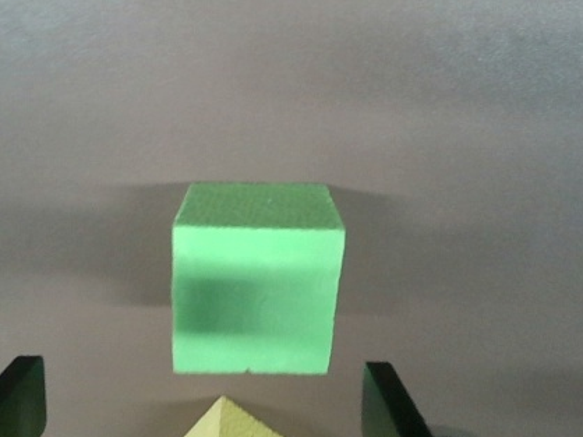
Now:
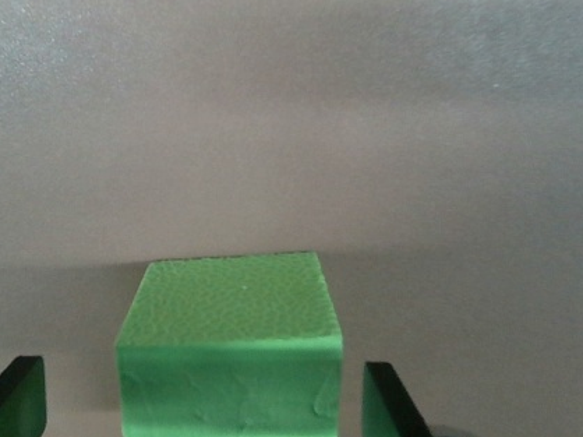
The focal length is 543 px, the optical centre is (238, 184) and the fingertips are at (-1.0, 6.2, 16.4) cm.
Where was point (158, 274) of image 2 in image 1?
[198, 190]
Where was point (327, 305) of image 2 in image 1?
[333, 213]
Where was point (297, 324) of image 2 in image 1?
[310, 222]
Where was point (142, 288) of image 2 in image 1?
[187, 198]
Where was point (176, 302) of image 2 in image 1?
[215, 207]
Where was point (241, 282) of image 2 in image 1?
[266, 198]
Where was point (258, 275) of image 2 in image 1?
[279, 195]
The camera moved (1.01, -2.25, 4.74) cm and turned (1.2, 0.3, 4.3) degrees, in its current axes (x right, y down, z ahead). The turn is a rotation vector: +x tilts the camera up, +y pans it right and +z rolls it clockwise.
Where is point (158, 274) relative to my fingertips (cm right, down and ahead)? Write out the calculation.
Match in image 1: (198, 190)
Lens distortion: small
With the camera's turn undone = (198, 190) rotated by (-1.2, -0.3, -4.3) degrees = (196, 204)
Shift in y = 204 − 274 = -70 px
Pixels from centre = 204 − 184 = 20 px
Depth = (focal length × move down − pixels from centre × move ahead) / shift = (543 × (-2.25) − 20 × 4.74) / (-70) = (-1221.75 − 94.8) / (-70) = -1316.55 / (-70) = 18.8 cm
Right of the camera = (x − centre x) × depth / focal length = (158 − 238) × 18.8 / 543 = -2.8 cm
Down from the camera = (y − centre y) × depth / focal length = (274 − 184) × 18.8 / 543 = 3.1 cm
Offset = (right, down, depth) − fingertips = (-2.8, 3.1, 18.8) − (-1.0, 6.2, 16.4) = (-1.8, -3.1, 2.4) cm
Between the fingers? no
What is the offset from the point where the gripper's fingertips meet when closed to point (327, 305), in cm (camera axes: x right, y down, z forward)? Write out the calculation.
Match in image 1: (333, 213)
Lens distortion: small
With the camera's turn undone = (333, 213) rotated by (-1.2, -0.3, -4.3) degrees = (333, 217)
Shift in y = 217 − 305 = -88 px
Pixels from centre = 217 − 184 = 33 px
Depth = (focal length × move down − pixels from centre × move ahead) / shift = (543 × (-2.25) − 33 × 4.74) / (-88) = (-1221.75 − 156.42) / (-88) = -1378.17 / (-88) = 15.7 cm
Right of the camera = (x − centre x) × depth / focal length = (327 − 238) × 15.7 / 543 = 2.6 cm
Down from the camera = (y − centre y) × depth / focal length = (305 − 184) × 15.7 / 543 = 3.5 cm
Offset = (right, down, depth) − fingertips = (2.6, 3.5, 15.7) − (-1.0, 6.2, 16.4) = (3.6, -2.7, -0.7) cm
Between the fingers? no
